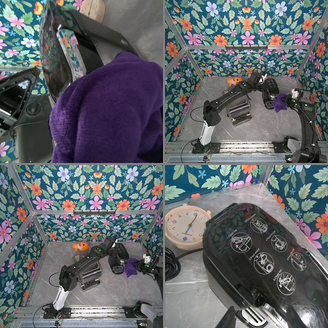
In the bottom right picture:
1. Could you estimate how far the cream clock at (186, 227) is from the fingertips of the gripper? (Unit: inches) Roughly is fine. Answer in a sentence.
I'd put it at 13 inches.
